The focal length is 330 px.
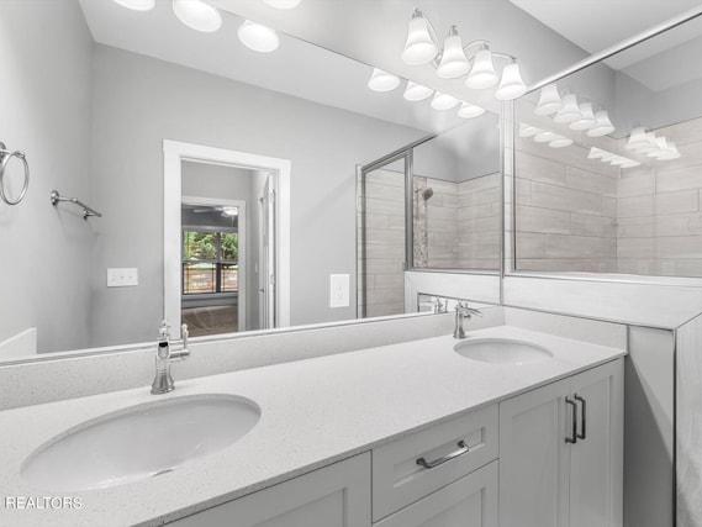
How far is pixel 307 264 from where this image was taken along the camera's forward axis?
1.31 meters

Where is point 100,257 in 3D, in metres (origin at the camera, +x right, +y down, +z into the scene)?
(-0.71, -0.02, 0.97)

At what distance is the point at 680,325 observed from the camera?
1.15 m

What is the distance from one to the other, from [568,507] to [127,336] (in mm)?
1517

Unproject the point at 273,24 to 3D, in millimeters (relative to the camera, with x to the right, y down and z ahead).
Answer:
(-276, -862, 1196)

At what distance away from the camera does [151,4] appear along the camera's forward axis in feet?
3.39

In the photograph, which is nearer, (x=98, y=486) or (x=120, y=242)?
(x=98, y=486)

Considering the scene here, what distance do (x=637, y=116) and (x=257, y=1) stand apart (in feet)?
7.61

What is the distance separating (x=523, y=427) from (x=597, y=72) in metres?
2.33

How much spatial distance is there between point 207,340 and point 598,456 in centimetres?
146

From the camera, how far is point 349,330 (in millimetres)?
1329

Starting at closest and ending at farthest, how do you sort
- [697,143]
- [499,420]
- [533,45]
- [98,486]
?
1. [98,486]
2. [499,420]
3. [697,143]
4. [533,45]

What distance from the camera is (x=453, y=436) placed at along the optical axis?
2.62 ft

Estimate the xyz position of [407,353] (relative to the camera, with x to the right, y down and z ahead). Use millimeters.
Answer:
(229, 358, 1298)

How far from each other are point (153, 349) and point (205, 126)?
72 centimetres

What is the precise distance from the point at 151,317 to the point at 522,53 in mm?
2403

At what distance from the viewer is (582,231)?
2105mm

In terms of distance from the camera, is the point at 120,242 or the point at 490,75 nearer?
the point at 120,242

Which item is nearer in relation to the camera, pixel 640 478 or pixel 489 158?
pixel 640 478

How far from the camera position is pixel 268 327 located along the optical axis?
1.19 metres

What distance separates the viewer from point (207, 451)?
0.87m

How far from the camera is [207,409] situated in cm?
92

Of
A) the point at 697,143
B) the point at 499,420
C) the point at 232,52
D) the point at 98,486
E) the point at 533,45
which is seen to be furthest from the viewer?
the point at 533,45
